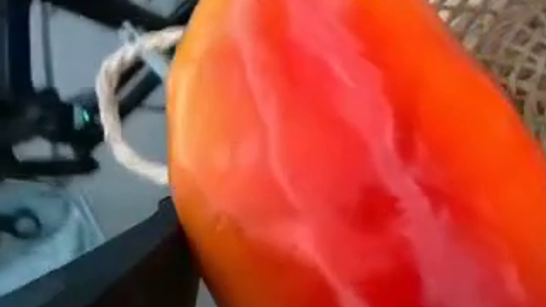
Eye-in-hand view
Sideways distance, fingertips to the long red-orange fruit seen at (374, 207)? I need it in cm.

0.5 centimetres left

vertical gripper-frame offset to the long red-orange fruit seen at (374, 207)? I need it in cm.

1.9 centimetres up

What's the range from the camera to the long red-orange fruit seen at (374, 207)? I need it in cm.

7.5 centimetres

